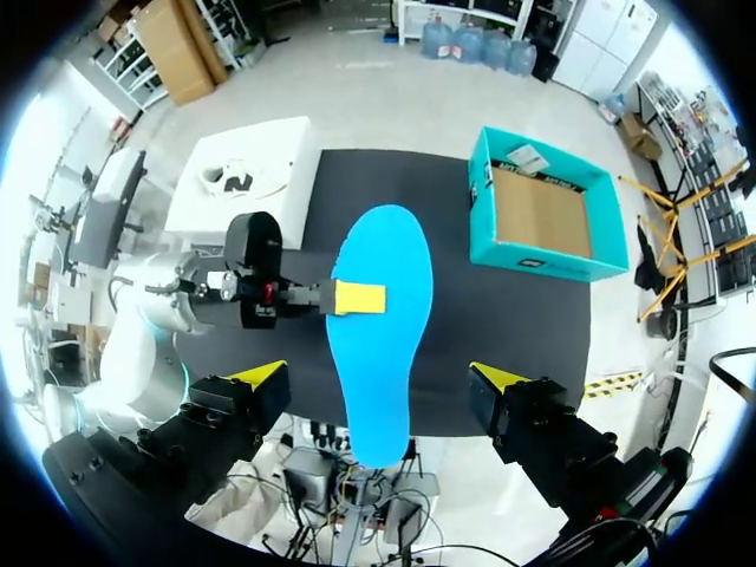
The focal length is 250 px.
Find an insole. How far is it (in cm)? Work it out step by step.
Position in the image: (384, 248)
Opposite edges: (327, 329), (418, 341)
Size in the image = sqrt((418 - 327)**2 + (341 - 329)**2) = 92 px
Actual size ~ 7.7 cm
Distance = focal length * actual size / size in the image = 250 * 7.7 / 92 = 20.9 cm
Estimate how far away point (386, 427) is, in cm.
20.2
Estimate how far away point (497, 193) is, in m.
0.571
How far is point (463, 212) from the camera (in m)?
0.576
